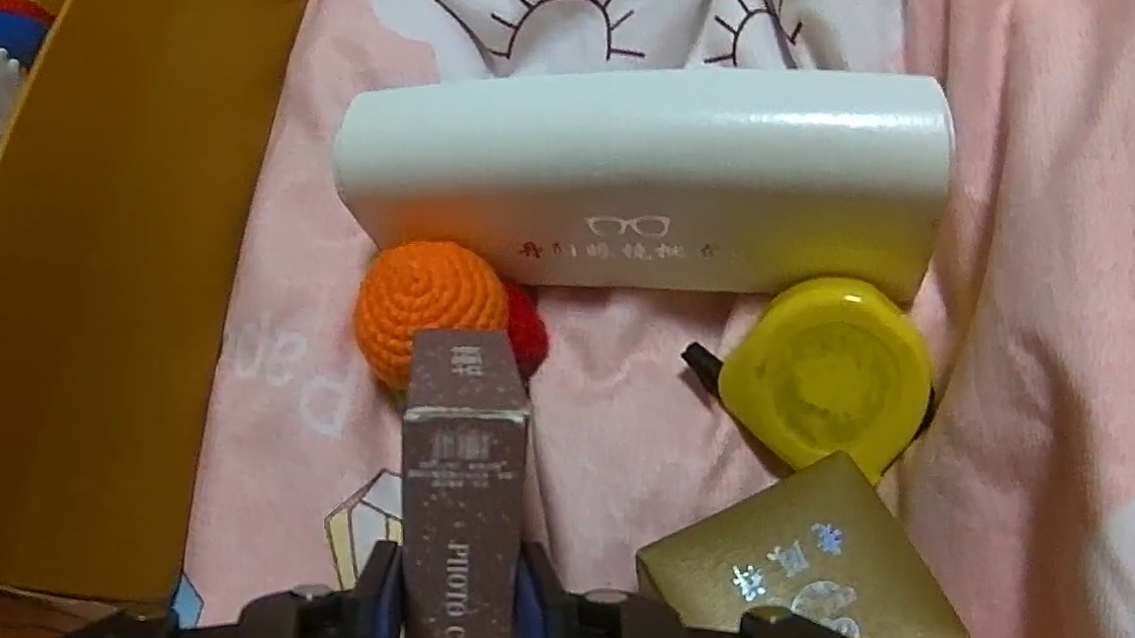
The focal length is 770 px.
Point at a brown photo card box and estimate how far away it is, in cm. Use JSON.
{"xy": [462, 508], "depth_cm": 12.5}
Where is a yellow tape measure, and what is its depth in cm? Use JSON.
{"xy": [844, 378], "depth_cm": 17.0}
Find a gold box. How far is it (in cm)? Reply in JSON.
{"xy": [809, 571], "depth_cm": 14.6}
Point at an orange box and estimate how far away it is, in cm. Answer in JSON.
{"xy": [97, 265], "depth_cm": 17.3}
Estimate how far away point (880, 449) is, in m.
0.167
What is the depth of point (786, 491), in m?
0.157
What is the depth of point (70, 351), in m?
0.165
